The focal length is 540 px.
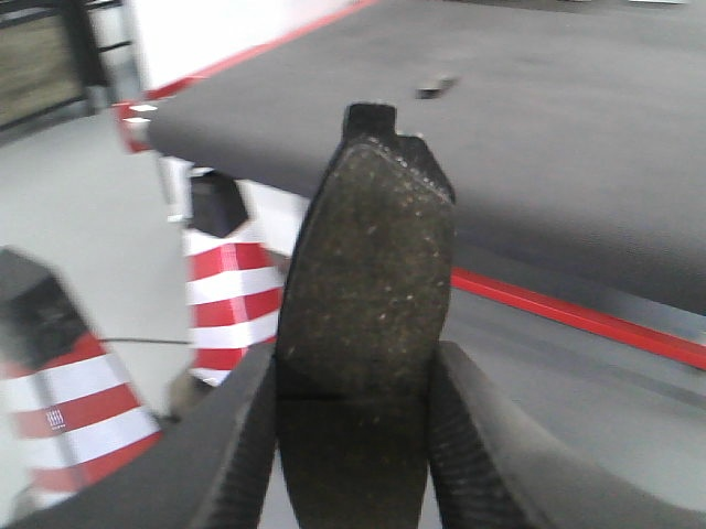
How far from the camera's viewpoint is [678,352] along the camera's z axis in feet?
4.668

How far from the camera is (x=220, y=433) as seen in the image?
0.263 ft

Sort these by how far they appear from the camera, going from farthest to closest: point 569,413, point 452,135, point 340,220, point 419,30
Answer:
point 569,413, point 419,30, point 452,135, point 340,220

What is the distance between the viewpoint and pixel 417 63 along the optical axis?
103.1 centimetres

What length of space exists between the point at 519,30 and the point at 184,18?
87.0cm

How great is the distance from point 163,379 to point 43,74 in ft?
6.809

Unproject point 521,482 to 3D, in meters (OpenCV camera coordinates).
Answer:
(0.020, 0.028, 0.066)

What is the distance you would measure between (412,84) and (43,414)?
829mm

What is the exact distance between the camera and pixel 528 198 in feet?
2.141

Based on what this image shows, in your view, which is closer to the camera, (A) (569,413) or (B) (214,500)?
(B) (214,500)

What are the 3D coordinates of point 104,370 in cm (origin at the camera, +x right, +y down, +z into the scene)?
(-43.7, 22.0, 96.7)

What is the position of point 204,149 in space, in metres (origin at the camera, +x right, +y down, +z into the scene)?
(-0.247, -0.163, 0.914)

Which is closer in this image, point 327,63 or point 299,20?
point 327,63

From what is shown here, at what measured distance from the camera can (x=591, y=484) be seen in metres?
0.066

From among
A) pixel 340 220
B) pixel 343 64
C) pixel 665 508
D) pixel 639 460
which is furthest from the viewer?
pixel 639 460

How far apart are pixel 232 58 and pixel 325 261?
1.135 metres

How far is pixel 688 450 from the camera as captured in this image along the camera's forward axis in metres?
1.328

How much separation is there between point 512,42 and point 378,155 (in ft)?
3.700

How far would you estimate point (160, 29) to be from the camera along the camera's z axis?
5.030 ft

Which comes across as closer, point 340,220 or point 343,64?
point 340,220

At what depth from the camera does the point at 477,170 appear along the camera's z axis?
70.8 cm

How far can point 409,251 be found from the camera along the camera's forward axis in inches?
4.46

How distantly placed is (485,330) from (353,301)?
1629 mm
